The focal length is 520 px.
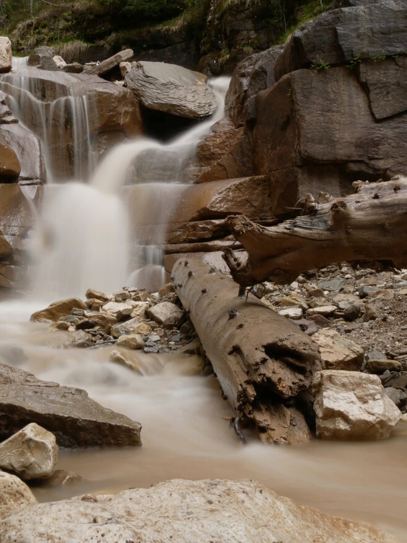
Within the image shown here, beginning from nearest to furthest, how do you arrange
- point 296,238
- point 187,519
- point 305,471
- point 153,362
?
1. point 187,519
2. point 305,471
3. point 296,238
4. point 153,362

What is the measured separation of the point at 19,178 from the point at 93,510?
8943mm

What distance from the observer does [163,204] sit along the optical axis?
8.67 m

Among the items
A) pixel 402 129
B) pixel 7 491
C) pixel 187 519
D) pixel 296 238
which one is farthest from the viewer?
pixel 402 129

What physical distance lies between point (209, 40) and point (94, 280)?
11292 mm

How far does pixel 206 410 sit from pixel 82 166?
9.10 m

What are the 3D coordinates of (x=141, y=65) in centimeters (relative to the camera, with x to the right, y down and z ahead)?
(-156, -520, 1305)

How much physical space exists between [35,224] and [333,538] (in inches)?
315

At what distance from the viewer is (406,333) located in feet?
13.8

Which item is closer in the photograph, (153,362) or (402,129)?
(153,362)

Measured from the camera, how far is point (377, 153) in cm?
720

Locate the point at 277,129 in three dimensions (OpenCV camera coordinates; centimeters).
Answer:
(116, -223, 812)

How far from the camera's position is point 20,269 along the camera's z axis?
8.22 meters

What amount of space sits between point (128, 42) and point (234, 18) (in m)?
5.28

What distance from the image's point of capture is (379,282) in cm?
582

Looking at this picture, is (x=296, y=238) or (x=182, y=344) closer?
(x=296, y=238)

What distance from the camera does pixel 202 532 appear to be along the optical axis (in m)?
1.28

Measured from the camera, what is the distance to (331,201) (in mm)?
3415

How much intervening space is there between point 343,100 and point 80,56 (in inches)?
561

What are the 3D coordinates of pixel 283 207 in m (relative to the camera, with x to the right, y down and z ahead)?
(1.25, -0.99, 7.99)

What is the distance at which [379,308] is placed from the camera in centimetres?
486

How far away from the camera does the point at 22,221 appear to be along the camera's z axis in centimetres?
855

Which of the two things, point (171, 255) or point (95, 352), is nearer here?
point (95, 352)
